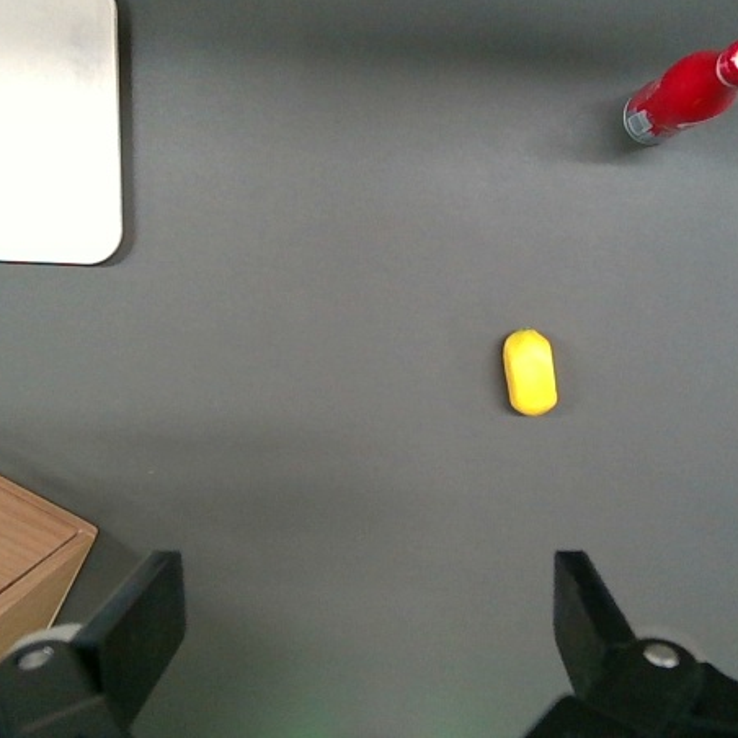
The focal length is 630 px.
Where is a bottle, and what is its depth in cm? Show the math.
Location: (699, 85)
Edge pixels: (684, 59), (713, 116)
Span in pixels = √((713 - 684)² + (116 - 59)²) = 64 px
True span ≈ 4.7 cm
Distance from the camera = focal length × true span / span in pixels = 630 × 4.7 / 64 = 46.3 cm
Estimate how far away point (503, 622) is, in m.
0.66
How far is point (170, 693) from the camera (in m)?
0.69
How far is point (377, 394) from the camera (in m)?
0.63
